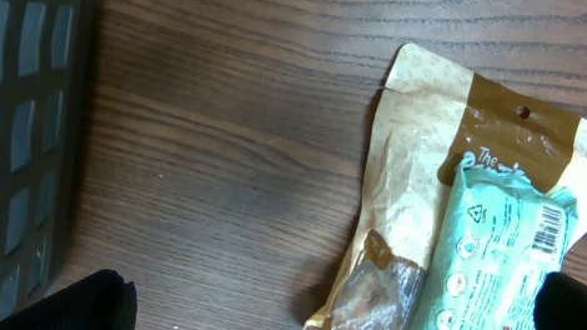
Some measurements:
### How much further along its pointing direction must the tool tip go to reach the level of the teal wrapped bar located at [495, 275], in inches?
approximately 3.4 inches

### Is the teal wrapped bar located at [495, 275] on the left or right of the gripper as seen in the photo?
right

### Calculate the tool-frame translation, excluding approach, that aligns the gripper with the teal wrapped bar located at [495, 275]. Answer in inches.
3.5 inches right and 2.9 inches down

